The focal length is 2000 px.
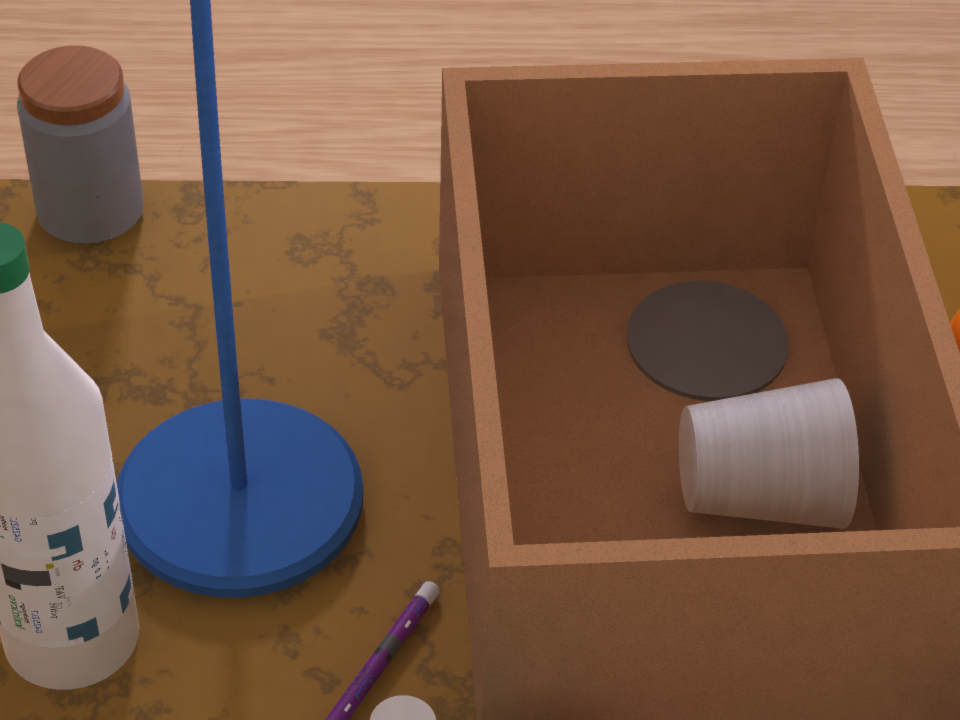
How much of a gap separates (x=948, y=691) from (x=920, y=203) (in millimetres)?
443

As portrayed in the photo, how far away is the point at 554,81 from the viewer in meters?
1.213

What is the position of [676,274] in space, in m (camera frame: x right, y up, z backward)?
(0.131, 0.057, -1.337)

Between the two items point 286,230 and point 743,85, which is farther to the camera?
point 286,230

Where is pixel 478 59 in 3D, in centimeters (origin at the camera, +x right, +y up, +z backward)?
(-0.2, 37.0, -246.4)

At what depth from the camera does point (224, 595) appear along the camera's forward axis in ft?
3.744

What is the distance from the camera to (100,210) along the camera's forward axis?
132.0 cm

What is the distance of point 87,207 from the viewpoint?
4.315 feet

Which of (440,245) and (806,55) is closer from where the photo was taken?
(440,245)

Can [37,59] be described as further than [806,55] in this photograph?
No

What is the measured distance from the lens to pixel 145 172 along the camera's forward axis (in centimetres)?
230.4

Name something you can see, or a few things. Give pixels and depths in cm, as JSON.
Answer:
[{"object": "coaster", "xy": [707, 340], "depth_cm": 129.0}, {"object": "jar", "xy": [80, 144], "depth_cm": 127.6}]

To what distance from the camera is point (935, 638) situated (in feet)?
3.368

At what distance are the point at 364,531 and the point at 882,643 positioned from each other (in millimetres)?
320

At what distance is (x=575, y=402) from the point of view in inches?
49.43

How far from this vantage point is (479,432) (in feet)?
3.327

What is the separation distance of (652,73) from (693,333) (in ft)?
0.584

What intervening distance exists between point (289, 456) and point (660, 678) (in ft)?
0.936
